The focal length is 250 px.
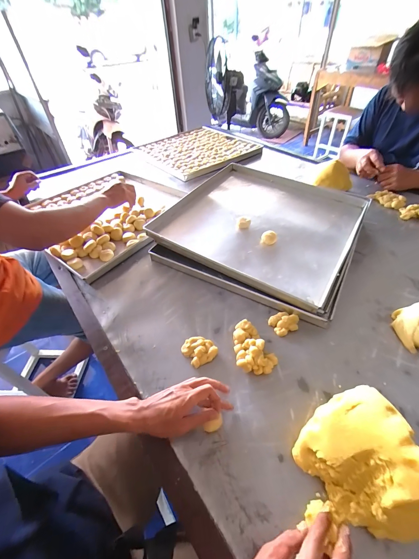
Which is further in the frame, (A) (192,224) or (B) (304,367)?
(A) (192,224)

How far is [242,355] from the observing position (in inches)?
18.92

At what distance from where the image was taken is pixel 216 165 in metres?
1.149

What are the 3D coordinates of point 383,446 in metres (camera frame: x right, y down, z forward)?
(0.215, 0.207, 0.306)

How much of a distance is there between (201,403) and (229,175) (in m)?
0.827

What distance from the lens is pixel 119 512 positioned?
437 mm

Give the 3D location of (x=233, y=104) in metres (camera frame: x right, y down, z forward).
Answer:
(0.177, -1.299, 1.839)

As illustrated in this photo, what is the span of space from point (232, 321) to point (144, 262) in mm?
329

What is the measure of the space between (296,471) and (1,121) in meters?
2.954

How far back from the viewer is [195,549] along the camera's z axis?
44.1cm

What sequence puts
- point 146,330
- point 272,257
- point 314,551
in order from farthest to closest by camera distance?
point 272,257
point 146,330
point 314,551

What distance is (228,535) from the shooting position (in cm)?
33.0

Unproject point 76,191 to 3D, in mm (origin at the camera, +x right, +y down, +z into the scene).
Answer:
(-544, -361, 1009)

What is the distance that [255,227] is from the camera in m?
0.724

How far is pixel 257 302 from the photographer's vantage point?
59.3 centimetres

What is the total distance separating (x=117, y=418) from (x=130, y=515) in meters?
0.220

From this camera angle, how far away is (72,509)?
389mm

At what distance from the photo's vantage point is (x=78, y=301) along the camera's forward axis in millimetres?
614

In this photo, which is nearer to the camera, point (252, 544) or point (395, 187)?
point (252, 544)

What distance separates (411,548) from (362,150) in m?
1.223

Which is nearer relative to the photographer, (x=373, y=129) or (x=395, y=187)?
(x=395, y=187)

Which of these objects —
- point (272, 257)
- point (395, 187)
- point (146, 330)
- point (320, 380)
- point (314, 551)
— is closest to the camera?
point (314, 551)

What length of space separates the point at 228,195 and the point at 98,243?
44.6 centimetres
